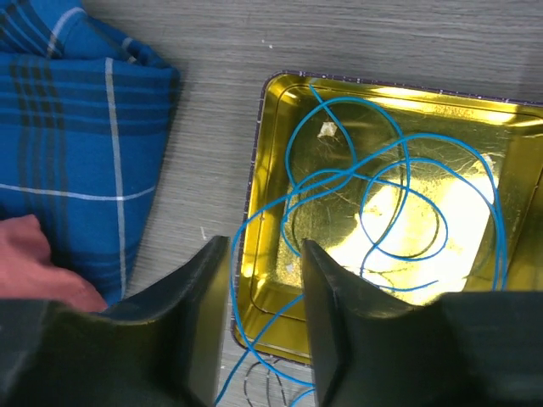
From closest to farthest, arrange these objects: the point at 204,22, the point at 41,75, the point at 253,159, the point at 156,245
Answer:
1. the point at 253,159
2. the point at 41,75
3. the point at 204,22
4. the point at 156,245

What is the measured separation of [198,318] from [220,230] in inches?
6.94

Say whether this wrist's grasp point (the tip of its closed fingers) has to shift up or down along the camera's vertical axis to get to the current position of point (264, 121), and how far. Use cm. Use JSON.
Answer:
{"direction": "up", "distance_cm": 6.5}

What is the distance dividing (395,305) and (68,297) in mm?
228

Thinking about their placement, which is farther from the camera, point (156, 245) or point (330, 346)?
point (156, 245)

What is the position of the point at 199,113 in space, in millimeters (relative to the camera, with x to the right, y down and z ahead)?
(-53, -67, 242)

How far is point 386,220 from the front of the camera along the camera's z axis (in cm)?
22.9

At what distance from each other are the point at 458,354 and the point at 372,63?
0.701 feet

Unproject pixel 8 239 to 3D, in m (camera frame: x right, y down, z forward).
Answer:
(-0.169, 0.022, 0.211)

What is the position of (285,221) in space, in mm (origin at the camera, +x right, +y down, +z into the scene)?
(10, 12, 241)

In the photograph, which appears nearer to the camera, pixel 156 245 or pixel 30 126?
pixel 30 126

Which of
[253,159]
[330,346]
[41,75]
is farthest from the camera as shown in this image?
[41,75]

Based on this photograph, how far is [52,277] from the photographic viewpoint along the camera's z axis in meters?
0.221

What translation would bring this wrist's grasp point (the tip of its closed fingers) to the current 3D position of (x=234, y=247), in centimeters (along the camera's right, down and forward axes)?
(-2.5, 1.4, 10.4)

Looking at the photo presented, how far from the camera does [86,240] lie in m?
0.238

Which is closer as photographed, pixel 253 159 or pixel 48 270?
pixel 253 159

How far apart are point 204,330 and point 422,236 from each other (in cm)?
18.2

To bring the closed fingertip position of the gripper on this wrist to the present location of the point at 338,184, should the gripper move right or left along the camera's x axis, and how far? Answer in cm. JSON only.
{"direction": "right", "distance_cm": 4.9}

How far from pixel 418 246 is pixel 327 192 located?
0.236ft

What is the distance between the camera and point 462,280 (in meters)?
0.225

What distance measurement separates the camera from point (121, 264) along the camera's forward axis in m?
0.257

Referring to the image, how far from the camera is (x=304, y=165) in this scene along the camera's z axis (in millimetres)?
231

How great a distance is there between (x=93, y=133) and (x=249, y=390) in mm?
236

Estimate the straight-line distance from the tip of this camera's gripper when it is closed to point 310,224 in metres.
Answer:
0.095

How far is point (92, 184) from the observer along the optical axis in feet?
0.739

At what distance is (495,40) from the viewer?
197 millimetres

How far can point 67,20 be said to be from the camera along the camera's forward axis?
206mm
